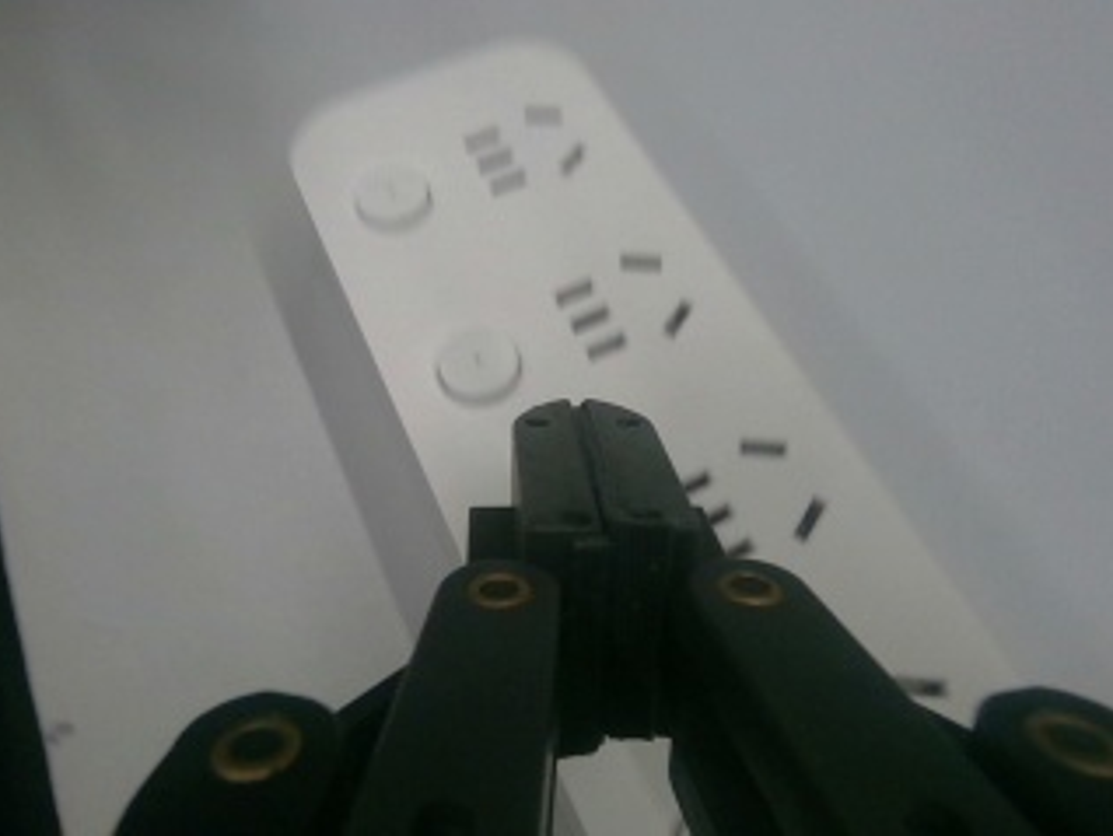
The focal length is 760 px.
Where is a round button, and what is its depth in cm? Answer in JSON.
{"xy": [481, 355], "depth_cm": 13.5}
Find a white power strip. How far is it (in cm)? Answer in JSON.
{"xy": [540, 288], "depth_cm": 14.2}
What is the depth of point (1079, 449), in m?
0.158
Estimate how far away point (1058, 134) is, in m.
0.194
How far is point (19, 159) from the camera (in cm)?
20.5
